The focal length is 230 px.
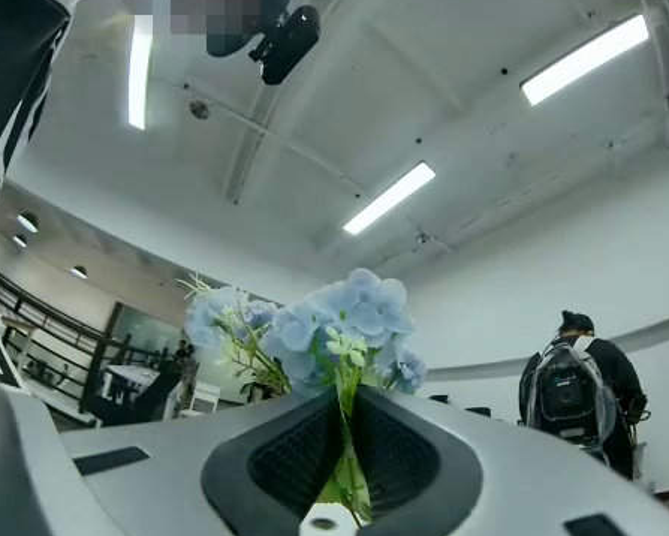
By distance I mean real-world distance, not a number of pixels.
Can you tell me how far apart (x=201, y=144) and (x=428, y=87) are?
276.8 cm

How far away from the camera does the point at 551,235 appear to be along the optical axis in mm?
1770

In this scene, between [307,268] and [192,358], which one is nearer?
[307,268]

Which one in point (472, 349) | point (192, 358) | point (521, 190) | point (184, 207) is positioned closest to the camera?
point (521, 190)

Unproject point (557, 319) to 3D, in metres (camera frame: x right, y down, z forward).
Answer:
(2.051, 0.476, 1.512)

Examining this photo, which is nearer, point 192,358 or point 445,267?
point 445,267

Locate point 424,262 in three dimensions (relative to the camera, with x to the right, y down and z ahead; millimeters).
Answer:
(1387, -83, 3336)

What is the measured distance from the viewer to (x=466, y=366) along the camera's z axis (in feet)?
7.192

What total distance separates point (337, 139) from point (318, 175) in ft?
1.824

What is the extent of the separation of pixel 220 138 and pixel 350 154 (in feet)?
5.412

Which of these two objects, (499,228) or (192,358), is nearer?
(499,228)

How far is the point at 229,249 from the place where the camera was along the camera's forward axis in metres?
2.965

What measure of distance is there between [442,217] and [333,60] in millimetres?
2164

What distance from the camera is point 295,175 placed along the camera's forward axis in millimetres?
2770

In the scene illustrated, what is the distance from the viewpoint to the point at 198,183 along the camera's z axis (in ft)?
9.804

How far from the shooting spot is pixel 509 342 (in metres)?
1.867

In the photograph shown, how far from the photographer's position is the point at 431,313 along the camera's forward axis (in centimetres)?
288.3

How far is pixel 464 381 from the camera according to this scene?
7.126 feet

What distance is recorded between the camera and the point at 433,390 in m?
2.471

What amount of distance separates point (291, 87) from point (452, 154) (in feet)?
5.663

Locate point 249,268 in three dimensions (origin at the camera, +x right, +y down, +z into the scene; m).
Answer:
(-1.172, 0.009, 3.031)

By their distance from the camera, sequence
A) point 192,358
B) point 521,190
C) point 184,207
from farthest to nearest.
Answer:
point 192,358, point 184,207, point 521,190

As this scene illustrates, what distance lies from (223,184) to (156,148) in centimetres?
118.9
